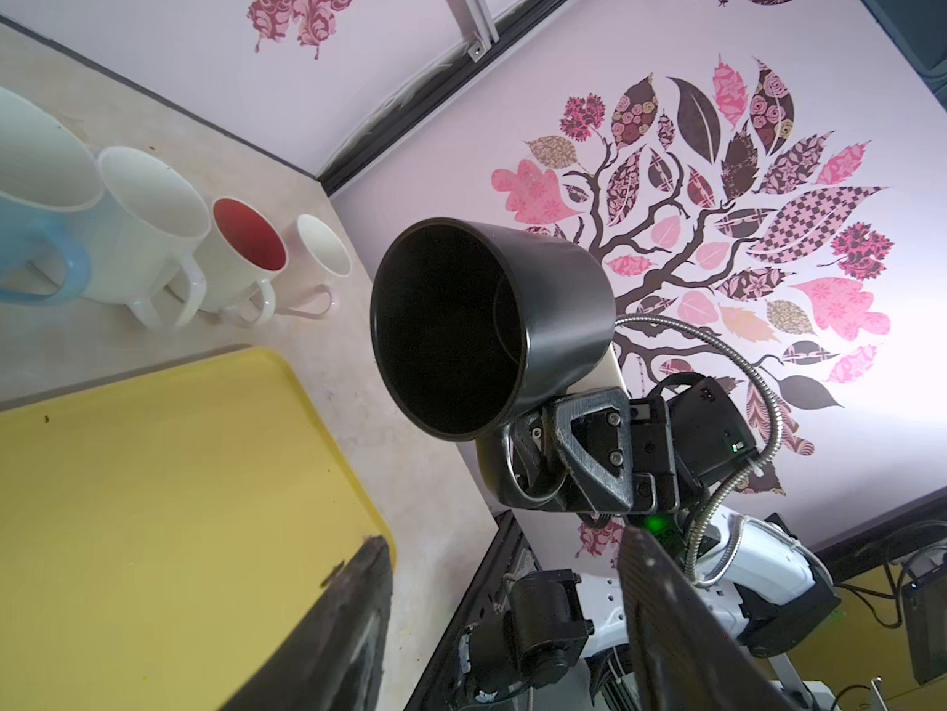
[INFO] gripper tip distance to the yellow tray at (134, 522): 315 mm
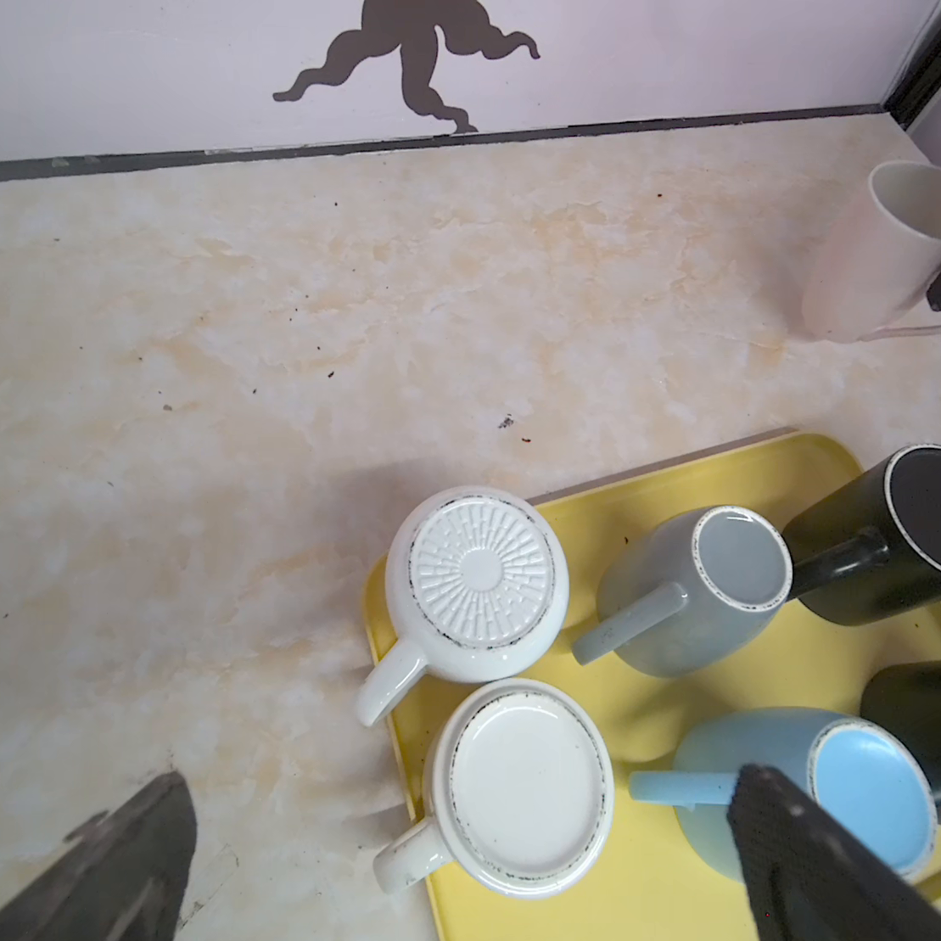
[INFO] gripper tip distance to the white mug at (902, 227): 443 mm
